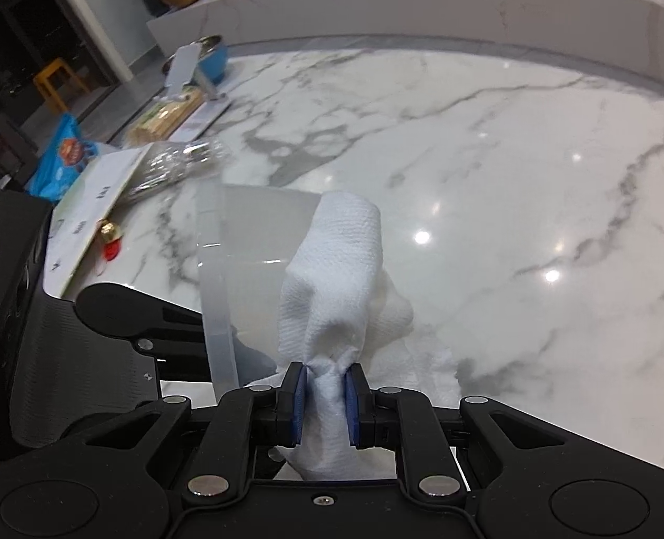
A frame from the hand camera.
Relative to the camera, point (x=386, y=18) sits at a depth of 135.4 centimetres.
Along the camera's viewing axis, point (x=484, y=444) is 7.1 centimetres out.
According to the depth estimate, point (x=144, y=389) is 13.7 centimetres from the camera.
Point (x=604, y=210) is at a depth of 29.0 centimetres.
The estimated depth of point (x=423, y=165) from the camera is 37.7 centimetres.
